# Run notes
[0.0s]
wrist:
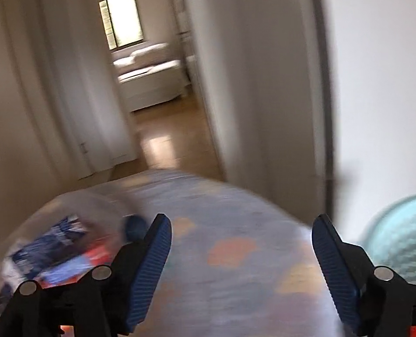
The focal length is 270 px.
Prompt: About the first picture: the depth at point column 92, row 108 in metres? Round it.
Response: 2.13

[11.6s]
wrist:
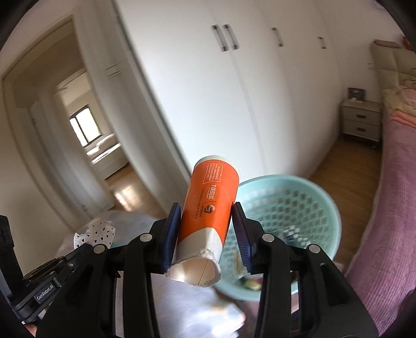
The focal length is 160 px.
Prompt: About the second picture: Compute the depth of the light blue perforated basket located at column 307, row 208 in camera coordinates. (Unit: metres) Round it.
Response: 0.29

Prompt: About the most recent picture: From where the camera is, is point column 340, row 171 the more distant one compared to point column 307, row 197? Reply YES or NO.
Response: YES

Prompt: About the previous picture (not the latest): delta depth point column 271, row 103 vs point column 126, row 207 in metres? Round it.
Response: 0.43

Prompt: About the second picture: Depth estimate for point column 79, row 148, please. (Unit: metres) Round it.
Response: 1.75

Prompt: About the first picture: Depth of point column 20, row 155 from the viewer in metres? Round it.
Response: 0.86

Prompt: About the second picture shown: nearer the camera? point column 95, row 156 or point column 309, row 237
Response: point column 309, row 237

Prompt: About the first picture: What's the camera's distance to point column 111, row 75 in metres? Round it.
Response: 2.13

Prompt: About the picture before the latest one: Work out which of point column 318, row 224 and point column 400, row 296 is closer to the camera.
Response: point column 400, row 296

